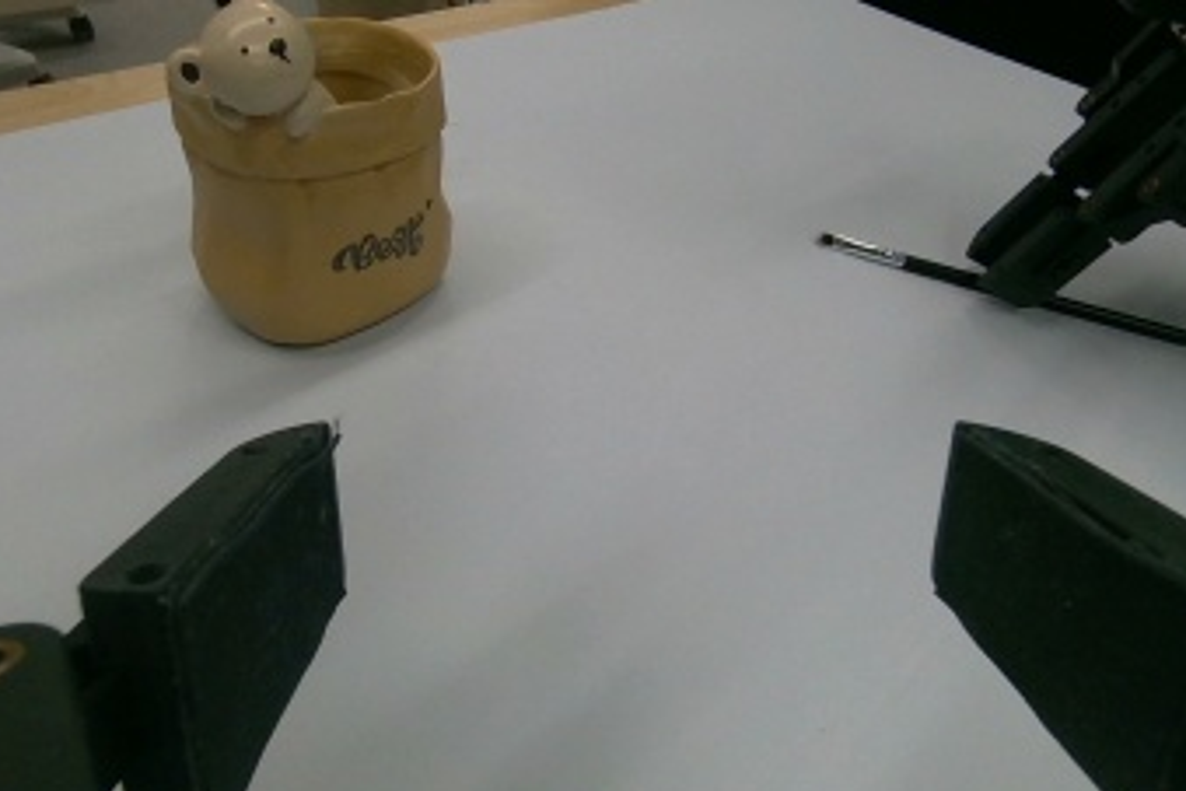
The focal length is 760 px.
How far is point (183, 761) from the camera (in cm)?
6.6
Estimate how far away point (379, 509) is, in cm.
20.9
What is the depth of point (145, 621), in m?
0.062
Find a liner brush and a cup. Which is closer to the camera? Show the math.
Liner brush: at (939, 271), depth ≈ 31.3 cm
Cup: at (320, 194), depth ≈ 21.5 cm
Comparison: 21.5 < 31.3
Closer to the camera: cup
